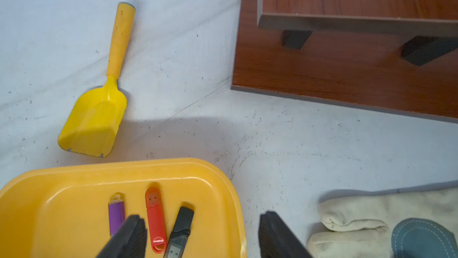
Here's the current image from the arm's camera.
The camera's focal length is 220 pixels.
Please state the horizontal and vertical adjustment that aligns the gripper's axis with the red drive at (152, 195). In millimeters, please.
60 left; 130 down
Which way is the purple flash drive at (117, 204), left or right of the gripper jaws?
left
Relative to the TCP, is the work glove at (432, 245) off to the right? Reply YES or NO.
YES
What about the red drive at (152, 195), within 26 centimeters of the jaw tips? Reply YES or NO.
YES
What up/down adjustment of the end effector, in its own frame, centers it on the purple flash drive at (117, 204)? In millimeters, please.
137 down
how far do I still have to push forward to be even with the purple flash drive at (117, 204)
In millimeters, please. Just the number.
124
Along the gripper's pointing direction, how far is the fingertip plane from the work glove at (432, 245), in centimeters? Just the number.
9.1
